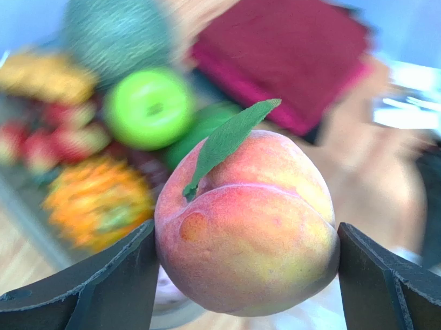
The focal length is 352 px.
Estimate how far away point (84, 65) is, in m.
0.356
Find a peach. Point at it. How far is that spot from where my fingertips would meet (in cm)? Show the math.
Where the fingertips would meet: at (250, 233), depth ~ 14.9 cm
Peach: at (251, 227), depth ~ 11.1 cm
Ahead = object depth - fingertip depth = 11.1 - 14.9 = -3.8 cm
Right of the fingertips ~ 0.0 cm
Down from the fingertips ~ -0.7 cm
Total distance = sqrt(ahead**2 + right**2 + down**2) = sqrt((-3.8)**2 + 0.0**2 + (-0.7)**2) = 3.9 cm
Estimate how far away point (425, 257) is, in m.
0.319
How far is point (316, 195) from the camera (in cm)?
12.8
